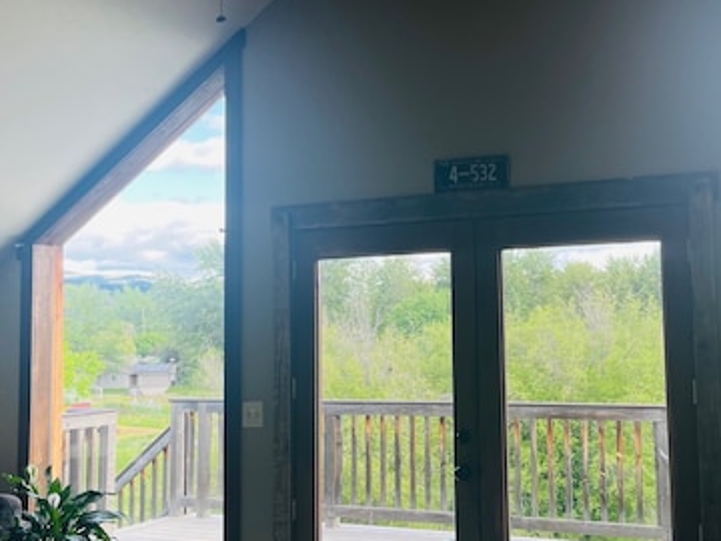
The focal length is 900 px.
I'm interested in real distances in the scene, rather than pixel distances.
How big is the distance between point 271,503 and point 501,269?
4.90 feet

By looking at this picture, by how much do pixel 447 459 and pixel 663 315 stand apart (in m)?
1.10

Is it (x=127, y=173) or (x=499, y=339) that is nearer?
(x=499, y=339)

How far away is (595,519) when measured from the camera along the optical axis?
352 cm

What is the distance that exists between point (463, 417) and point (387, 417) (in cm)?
37

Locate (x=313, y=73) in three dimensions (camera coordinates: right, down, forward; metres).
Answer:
(-0.22, -0.93, 4.23)

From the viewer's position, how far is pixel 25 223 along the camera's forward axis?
15.9 ft

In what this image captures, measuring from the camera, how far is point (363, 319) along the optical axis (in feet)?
13.2

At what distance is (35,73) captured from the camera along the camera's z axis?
157 inches

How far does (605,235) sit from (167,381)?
7.83ft

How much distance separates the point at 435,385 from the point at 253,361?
2.96 ft

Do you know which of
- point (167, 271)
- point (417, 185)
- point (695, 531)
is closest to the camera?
point (695, 531)

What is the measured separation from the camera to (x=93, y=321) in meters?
4.96

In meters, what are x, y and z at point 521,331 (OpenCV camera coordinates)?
(0.67, 0.25, 3.69)

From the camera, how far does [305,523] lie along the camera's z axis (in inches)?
160

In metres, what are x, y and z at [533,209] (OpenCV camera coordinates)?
(0.72, -0.25, 3.65)

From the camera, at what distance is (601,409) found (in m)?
3.54

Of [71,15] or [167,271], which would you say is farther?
[167,271]

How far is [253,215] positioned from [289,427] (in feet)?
3.30

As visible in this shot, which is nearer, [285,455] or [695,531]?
[695,531]

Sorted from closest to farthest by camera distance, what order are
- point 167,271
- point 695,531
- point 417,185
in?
point 695,531
point 417,185
point 167,271

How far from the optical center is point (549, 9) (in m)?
3.71

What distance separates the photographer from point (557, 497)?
11.8 feet
